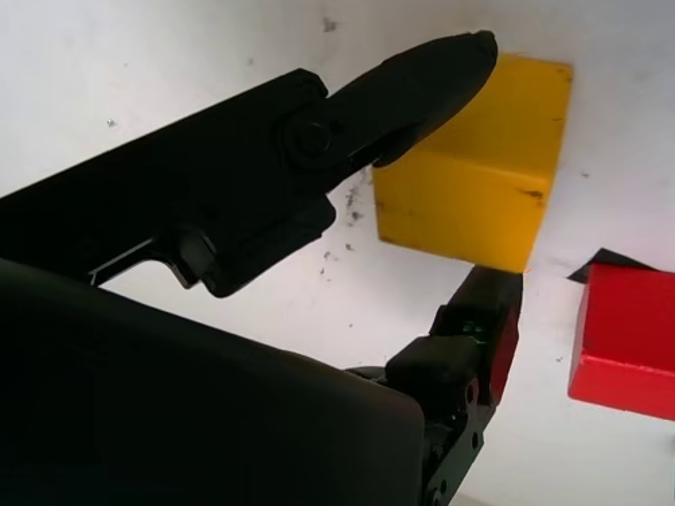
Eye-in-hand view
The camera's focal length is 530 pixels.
**i need the depth for the spot at pixel <156, 150>
Give it in m. Use a full sentence.**
From the lens, the spot at pixel <156, 150> is about 0.079 metres away.

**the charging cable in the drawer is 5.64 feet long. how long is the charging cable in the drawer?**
5.64 feet

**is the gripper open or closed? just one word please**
open

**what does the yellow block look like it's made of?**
it looks like it's made of painted wood.

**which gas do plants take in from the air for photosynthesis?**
carbon dioxide

**How far is the yellow block near <473, 175> from the red block near <644, 341>? Give it in m. Reply in plain English.**
Straight-line distance, the yellow block near <473, 175> to the red block near <644, 341>: 0.112 metres.

**Which has more distance from the camera: the yellow block near <473, 175> or the red block near <644, 341>? Use a full sentence.**
In this photo, of the red block near <644, 341> and the yellow block near <473, 175>, the more distant one is the red block.

**How far are the spot at pixel <245, 16> and the spot at pixel <386, 206> from each other? Give it in m. Use a full sentence.**
The real-world distance between the spot at pixel <245, 16> and the spot at pixel <386, 206> is approximately 0.090 metres.

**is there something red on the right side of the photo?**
yes, there is

